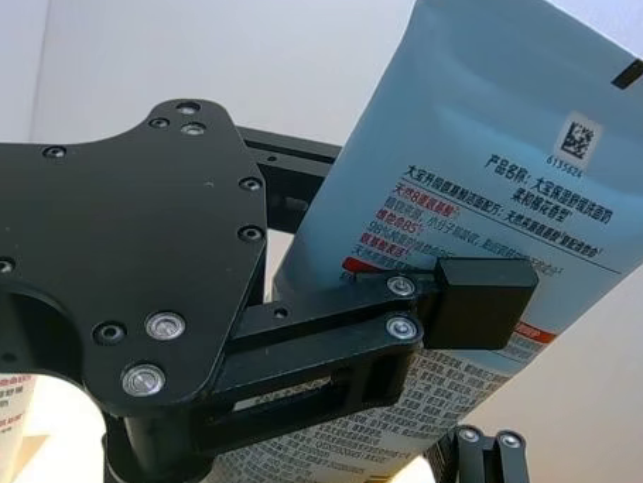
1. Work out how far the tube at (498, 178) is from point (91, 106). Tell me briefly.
Between the tube at (498, 178) and point (91, 106), the distance is 61.3 cm.
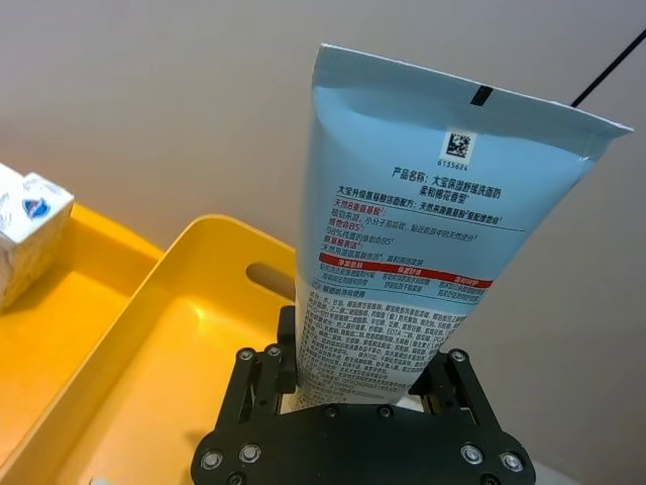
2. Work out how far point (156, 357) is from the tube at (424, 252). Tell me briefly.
Between point (156, 357) and the tube at (424, 252), the distance is 32.3 cm.
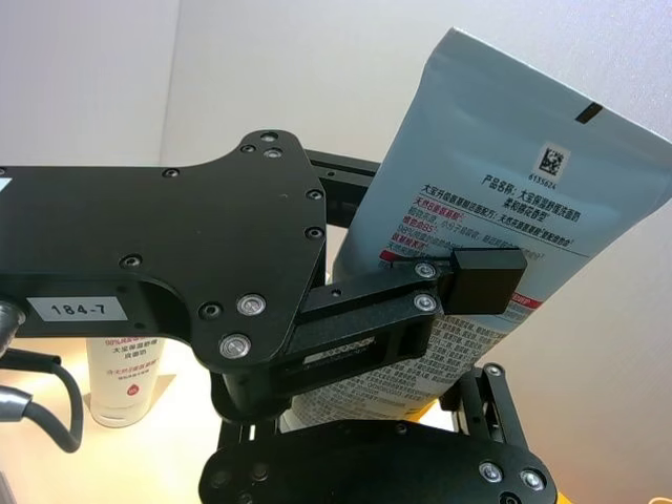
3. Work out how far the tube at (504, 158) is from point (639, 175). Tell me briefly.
Between the tube at (504, 158) and point (639, 175), the distance is 3.1 cm.
